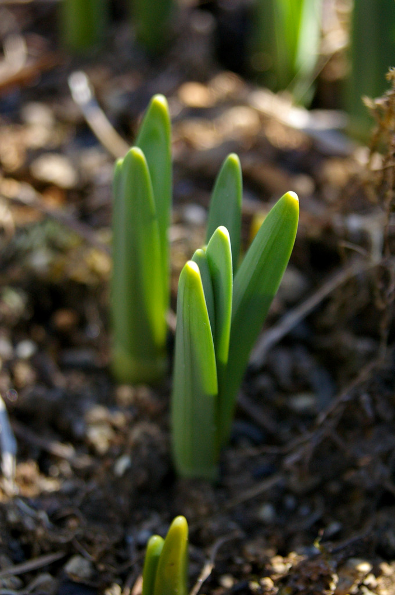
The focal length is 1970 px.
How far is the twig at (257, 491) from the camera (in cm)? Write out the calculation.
Edge pixels: (225, 506), (283, 475)
Actual span ≈ 2.1 cm
Span in the image = √((283 - 225)² + (506 - 475)²) = 66 px
Distance = focal length · actual span / span in the image = 1970 · 2.1 / 66 = 62.7 cm
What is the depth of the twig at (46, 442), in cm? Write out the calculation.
Edge pixels: (12, 428), (75, 456)
Actual span ≈ 2.2 cm
Span in the image = √((75 - 12)² + (456 - 428)²) = 69 px
Distance = focal length · actual span / span in the image = 1970 · 2.2 / 69 = 62.8 cm
